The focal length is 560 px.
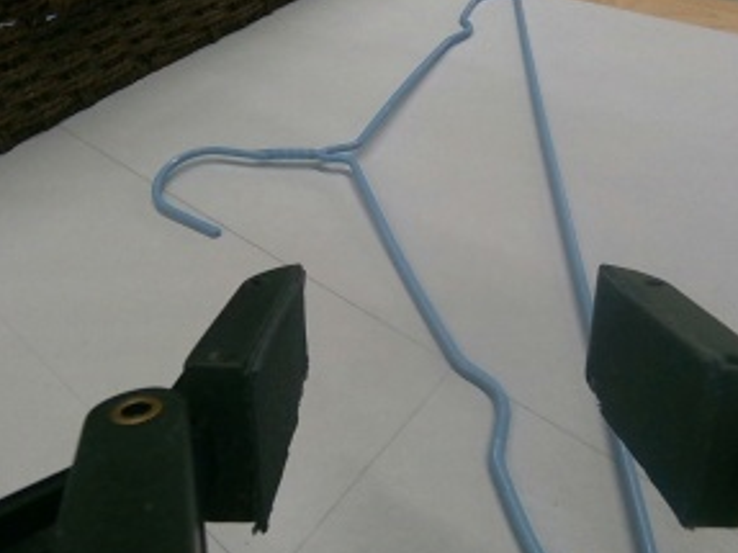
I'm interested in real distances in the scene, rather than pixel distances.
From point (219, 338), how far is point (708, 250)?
0.706 feet

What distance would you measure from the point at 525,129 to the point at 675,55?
11.9cm

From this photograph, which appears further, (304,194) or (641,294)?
(304,194)

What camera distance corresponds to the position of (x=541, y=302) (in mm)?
213

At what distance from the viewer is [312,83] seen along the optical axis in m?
0.343

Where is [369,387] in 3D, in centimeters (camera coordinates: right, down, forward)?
(0.0, 3.9, 19.7)

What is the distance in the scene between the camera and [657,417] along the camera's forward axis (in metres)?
0.081

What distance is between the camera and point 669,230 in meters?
0.230

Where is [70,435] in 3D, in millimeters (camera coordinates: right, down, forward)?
(-103, 56, 199)

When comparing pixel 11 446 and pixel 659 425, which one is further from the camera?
pixel 11 446

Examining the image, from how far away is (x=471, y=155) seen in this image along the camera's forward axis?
27.9cm

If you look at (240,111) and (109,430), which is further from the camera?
(240,111)

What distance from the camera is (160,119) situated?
0.332 metres

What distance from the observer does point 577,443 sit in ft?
0.569

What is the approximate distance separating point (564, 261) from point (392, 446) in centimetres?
10.5

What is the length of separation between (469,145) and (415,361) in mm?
133

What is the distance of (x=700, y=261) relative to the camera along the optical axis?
217mm

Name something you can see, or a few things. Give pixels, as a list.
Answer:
- flat hanger (420, 245)
